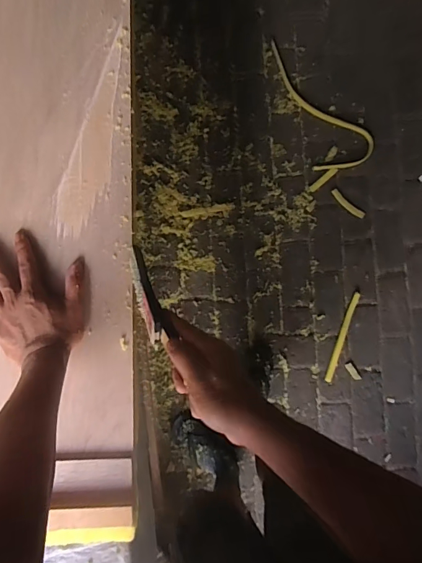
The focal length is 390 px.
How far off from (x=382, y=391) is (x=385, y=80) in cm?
98.6

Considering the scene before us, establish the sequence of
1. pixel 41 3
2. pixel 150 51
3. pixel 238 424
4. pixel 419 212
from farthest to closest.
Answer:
pixel 419 212 → pixel 150 51 → pixel 41 3 → pixel 238 424

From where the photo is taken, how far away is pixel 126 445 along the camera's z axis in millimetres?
485

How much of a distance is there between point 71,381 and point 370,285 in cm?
108.9

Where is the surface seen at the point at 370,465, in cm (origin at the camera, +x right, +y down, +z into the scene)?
(14.1, 16.3, 37.1)

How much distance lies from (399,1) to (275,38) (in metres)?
0.479

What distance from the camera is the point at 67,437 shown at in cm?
47.7

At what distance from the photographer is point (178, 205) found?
1.238 meters

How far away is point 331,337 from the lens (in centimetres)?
130.4

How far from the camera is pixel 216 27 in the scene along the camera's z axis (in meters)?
1.220

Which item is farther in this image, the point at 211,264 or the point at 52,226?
the point at 211,264

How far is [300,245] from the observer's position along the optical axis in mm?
1285

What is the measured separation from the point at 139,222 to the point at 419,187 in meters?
0.932

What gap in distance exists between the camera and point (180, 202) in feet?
4.061

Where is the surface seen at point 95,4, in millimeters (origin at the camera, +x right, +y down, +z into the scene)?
(-148, -355, 469)

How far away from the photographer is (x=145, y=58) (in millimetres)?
1202

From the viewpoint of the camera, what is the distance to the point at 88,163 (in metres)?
0.475

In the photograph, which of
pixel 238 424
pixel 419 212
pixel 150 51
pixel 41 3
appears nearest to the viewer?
pixel 238 424

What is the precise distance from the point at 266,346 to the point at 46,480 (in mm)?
1005

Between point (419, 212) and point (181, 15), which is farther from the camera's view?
point (419, 212)

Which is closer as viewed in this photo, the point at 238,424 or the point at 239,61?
the point at 238,424

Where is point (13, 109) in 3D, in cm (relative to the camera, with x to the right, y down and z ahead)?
(-25.1, -21.8, 46.2)

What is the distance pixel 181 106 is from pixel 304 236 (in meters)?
0.580
